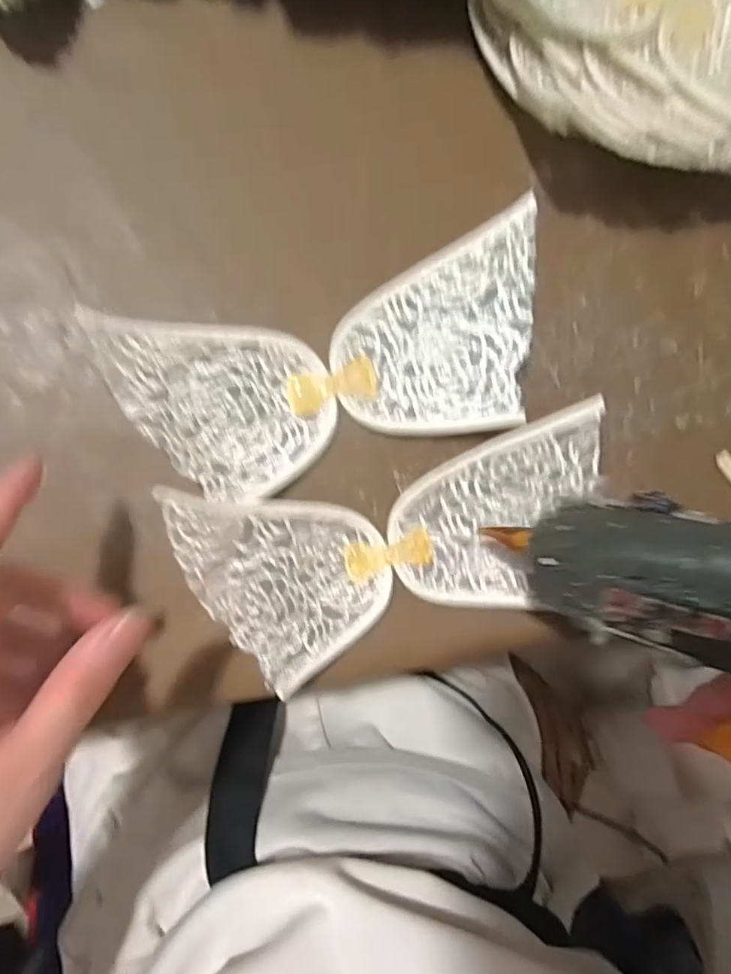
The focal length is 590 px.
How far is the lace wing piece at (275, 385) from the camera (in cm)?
28.1
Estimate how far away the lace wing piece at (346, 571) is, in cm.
28.8
